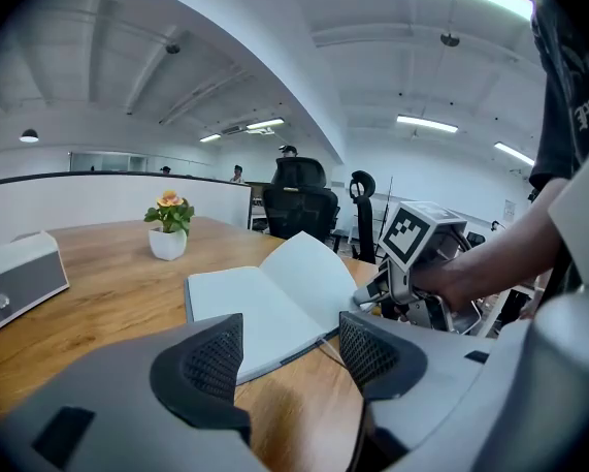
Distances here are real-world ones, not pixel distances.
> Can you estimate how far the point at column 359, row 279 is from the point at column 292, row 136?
Straight line: 520.5cm.
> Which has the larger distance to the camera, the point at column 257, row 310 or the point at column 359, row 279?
My answer is the point at column 359, row 279.
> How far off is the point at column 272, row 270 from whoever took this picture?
It's about 32.5cm away.
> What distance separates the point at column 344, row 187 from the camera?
Approximately 414.9cm.
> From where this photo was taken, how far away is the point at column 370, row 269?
Looks like 45.7cm.
